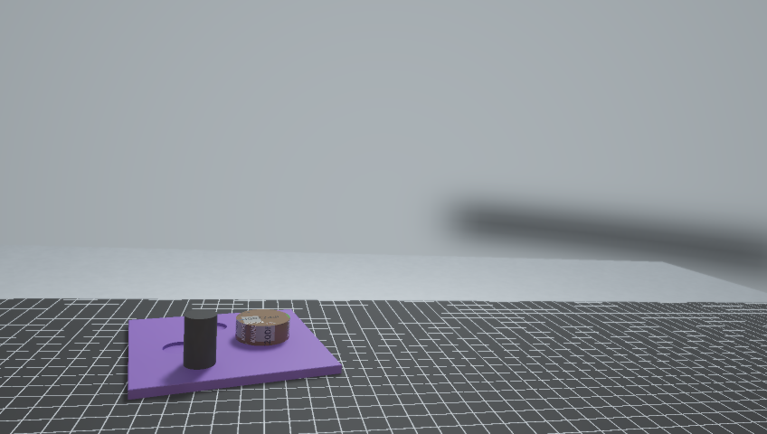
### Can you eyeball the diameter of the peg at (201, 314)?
1 inch

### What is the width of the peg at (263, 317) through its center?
2 inches

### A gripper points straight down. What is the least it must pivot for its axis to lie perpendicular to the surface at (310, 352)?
0°

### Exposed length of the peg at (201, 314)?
2 inches

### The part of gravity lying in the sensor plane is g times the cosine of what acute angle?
7°

